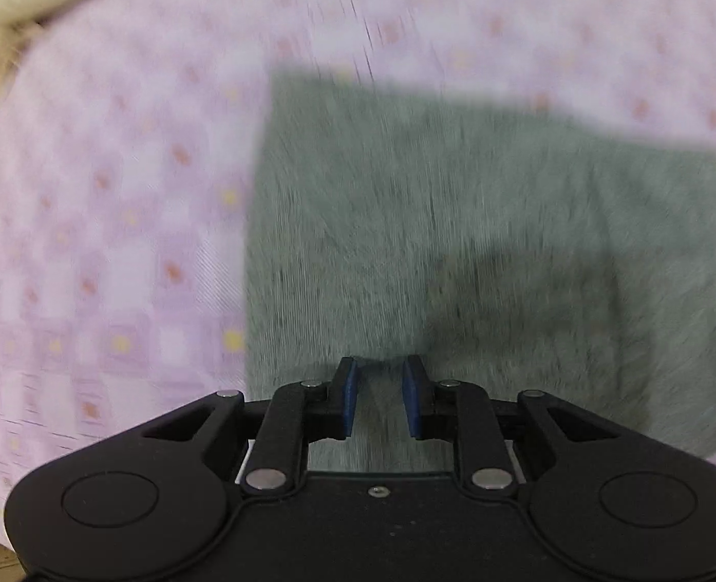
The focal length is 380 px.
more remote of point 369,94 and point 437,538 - point 369,94
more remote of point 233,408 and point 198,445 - point 233,408
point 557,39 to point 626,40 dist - 7.0 cm
